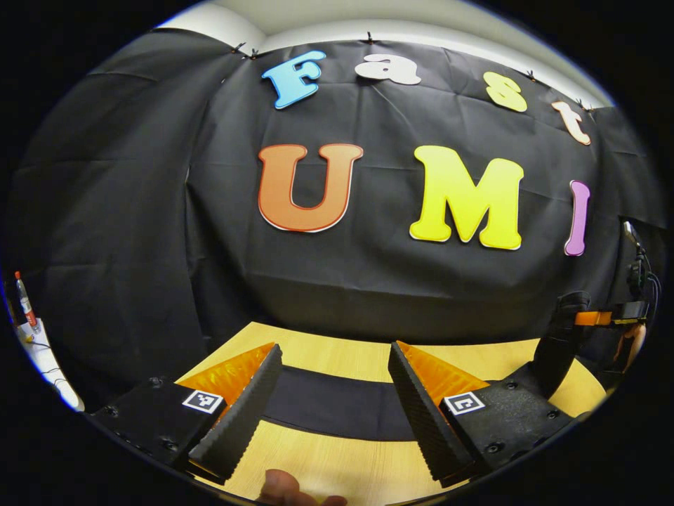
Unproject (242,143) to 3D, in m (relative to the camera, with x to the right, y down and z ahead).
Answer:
(-0.307, -0.404, 0.600)

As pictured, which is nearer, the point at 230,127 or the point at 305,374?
the point at 305,374

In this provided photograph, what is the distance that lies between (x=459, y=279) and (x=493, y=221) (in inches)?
8.00

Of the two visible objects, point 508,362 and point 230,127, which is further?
point 230,127

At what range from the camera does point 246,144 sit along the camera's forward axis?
1.976ft

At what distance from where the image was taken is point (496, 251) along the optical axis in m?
0.492

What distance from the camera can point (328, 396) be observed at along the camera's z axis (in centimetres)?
35.3

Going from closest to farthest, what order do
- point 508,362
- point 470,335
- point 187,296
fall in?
point 508,362, point 470,335, point 187,296

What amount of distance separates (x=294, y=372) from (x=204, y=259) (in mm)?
512

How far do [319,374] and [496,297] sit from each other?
1.702 feet

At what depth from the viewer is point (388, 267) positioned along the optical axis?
0.555m

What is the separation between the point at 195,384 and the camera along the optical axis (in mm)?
73

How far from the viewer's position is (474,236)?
0.504m

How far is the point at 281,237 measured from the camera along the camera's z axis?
60.4 centimetres

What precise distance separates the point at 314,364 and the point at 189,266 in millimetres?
557

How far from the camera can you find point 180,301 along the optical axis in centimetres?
64.4

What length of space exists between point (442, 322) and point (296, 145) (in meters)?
0.708

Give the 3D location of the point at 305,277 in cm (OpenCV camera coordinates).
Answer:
(-8.4, 7.4, 59.5)

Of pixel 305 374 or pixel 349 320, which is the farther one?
pixel 349 320

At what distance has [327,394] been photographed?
1.175ft

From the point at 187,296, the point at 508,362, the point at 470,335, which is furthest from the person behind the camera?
the point at 187,296

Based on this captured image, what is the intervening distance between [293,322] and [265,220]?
0.354 meters

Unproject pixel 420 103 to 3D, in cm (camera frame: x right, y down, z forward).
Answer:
(25.0, -52.2, 50.9)
